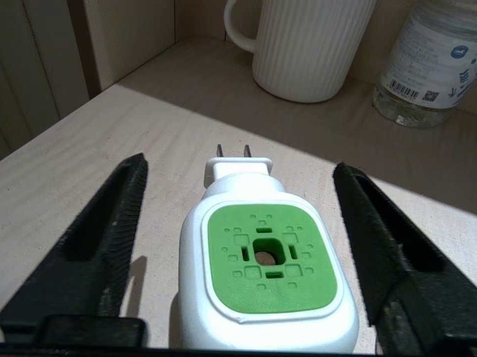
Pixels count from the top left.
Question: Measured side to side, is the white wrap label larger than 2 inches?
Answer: Yes

